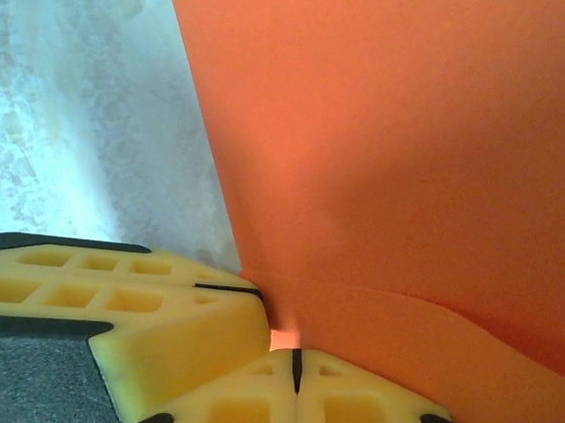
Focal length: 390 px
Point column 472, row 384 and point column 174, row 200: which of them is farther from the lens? point column 174, row 200
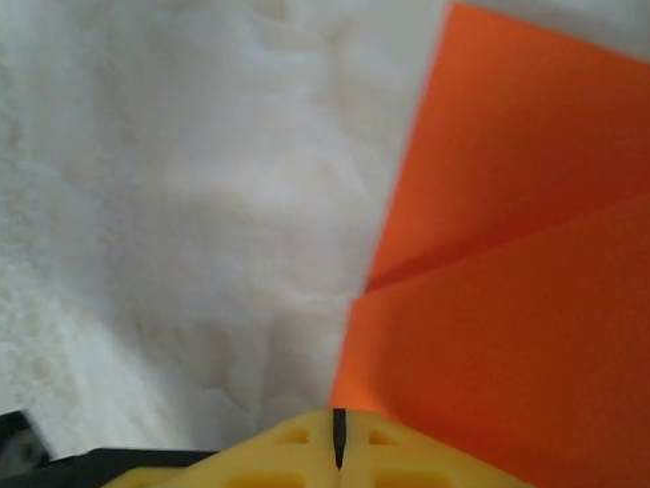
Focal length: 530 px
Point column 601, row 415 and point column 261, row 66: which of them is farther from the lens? point column 261, row 66
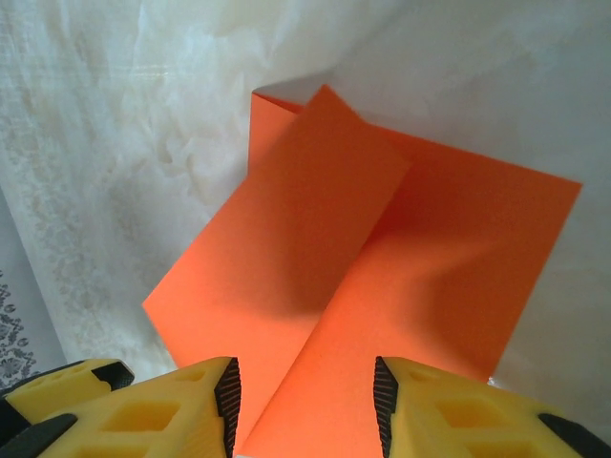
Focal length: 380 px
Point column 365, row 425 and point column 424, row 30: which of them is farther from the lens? point column 365, row 425
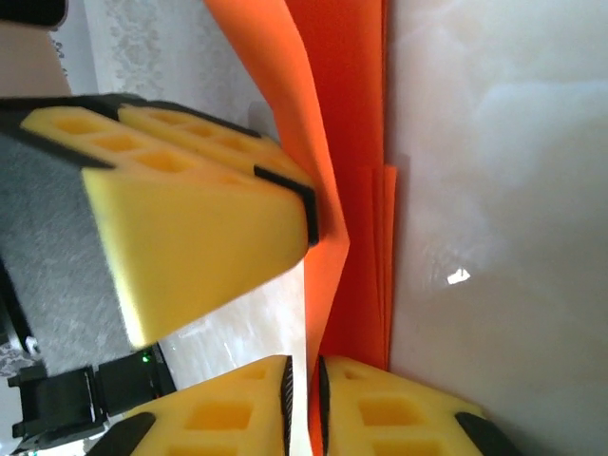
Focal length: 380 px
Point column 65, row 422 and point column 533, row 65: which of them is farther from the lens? point column 65, row 422
